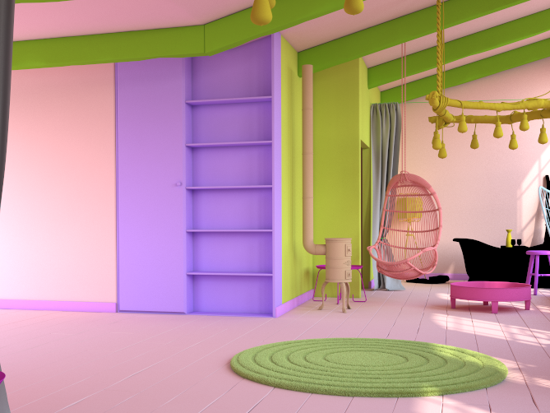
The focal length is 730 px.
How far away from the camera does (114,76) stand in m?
8.19

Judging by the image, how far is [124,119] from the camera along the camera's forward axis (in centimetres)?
812

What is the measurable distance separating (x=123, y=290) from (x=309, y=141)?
2.71 m

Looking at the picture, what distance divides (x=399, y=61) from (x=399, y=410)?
24.6 ft

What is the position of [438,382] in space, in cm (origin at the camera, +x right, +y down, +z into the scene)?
(98, 106, 441)

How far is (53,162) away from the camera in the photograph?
8.35m

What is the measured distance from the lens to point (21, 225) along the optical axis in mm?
8438

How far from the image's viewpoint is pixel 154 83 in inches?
317

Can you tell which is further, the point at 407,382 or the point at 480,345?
the point at 480,345

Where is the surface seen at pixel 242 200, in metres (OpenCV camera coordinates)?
(-0.37, -0.07, 8.06)

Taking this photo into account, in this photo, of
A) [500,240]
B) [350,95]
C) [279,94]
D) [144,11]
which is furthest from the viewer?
[500,240]

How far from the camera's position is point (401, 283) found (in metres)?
11.9

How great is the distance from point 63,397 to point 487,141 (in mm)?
9864

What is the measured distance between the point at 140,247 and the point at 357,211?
310cm

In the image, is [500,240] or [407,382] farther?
[500,240]

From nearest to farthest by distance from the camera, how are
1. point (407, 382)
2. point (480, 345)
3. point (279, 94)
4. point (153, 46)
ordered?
point (407, 382)
point (480, 345)
point (153, 46)
point (279, 94)

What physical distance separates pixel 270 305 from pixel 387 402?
390 cm

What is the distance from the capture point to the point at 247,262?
8033 millimetres

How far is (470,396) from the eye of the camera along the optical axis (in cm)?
429

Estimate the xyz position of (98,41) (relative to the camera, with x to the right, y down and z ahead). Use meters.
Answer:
(-1.79, -1.67, 7.36)

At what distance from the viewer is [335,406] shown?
403 centimetres

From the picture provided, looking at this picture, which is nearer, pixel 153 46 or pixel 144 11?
pixel 144 11

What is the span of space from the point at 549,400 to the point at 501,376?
487mm
